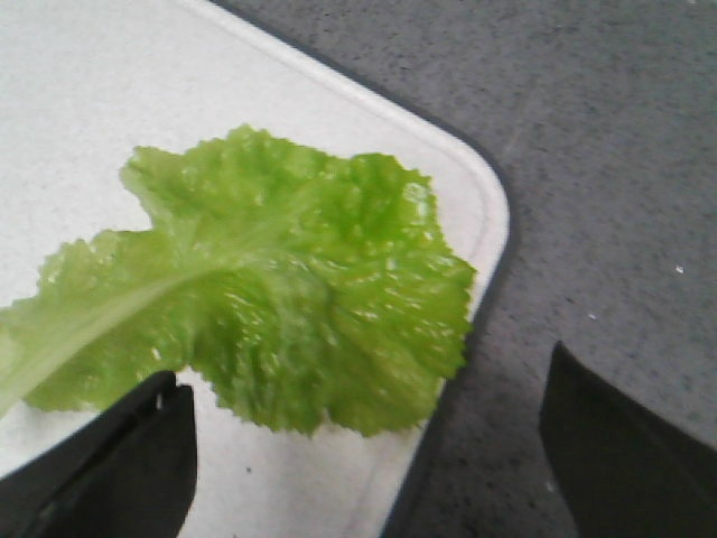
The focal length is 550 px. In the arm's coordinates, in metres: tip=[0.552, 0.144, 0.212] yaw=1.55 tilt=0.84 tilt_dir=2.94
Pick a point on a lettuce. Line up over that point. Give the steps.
Lettuce: pixel (295, 274)
Where the gripper would land: (325, 454)
Offset right in the image ≈ -0.013 m
Offset up in the image ≈ 0.053 m
Image right, in the arm's axes = (cos(yaw), sin(yaw)) = (cos(1.55), sin(1.55)) = (0.021, 1.000)
Image up, in the arm's axes = (-sin(yaw), cos(yaw)) = (-1.000, 0.021)
Move = offset right × image right + offset up × image up = -0.013 × (0.021, 1.000) + 0.053 × (-1.000, 0.021) = (-0.053, -0.012) m
Target = tip + move = (0.552, 0.144) + (-0.053, -0.012) = (0.499, 0.132) m
Length of the move = √((-0.053)² + (-0.012)²) = 0.054 m
Lined up to begin with (within 0.02 m)? 0.054 ≥ 0.02, so no
